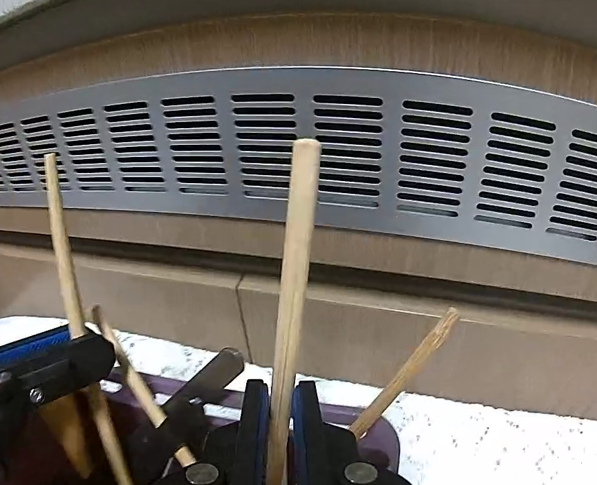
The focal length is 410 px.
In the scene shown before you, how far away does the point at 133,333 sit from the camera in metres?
0.318

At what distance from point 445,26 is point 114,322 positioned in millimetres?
315

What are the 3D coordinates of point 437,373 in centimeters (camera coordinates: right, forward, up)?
(9.2, 25.2, -8.5)

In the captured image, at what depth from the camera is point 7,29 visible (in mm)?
178

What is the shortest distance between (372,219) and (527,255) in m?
0.082

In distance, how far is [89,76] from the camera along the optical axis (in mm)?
188

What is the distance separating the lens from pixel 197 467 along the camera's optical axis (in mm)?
76

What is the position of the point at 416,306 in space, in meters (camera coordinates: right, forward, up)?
(0.069, 0.233, -0.036)

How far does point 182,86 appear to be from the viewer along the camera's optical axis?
0.182m

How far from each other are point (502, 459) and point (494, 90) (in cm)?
22.5

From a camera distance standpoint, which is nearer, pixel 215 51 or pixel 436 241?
pixel 215 51

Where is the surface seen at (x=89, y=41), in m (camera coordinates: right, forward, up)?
(-0.106, 0.177, 0.107)

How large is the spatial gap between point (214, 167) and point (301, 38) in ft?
0.260

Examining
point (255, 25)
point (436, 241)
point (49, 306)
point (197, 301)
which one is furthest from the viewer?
point (49, 306)

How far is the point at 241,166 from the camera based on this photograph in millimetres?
200

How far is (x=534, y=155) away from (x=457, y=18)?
6.7 cm

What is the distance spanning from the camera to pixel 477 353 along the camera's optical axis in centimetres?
23.4

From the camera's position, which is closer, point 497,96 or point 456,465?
point 497,96

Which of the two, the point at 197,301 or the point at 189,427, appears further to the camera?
the point at 197,301

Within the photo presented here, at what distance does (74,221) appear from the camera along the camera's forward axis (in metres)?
0.256

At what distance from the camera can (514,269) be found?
0.193 meters

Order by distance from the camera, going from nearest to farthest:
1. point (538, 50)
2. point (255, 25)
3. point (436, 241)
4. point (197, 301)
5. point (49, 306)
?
point (538, 50)
point (255, 25)
point (436, 241)
point (197, 301)
point (49, 306)

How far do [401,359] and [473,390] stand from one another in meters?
0.058
